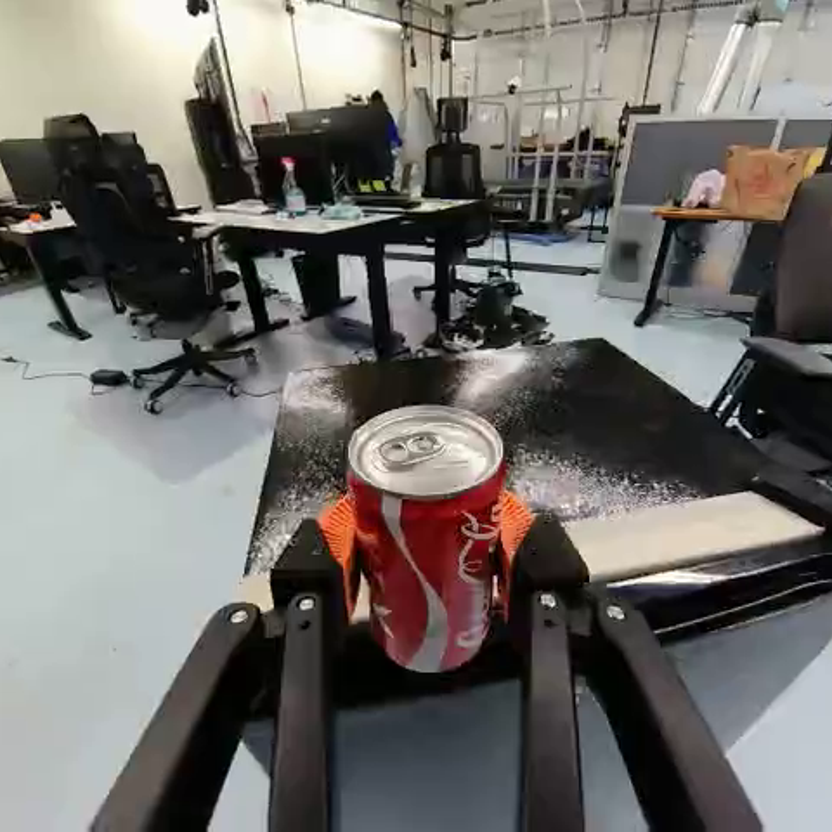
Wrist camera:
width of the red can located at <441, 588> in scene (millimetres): 50
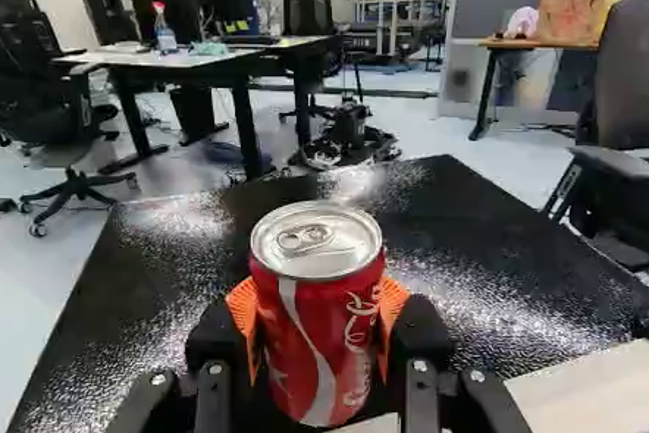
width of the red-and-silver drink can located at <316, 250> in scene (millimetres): 49
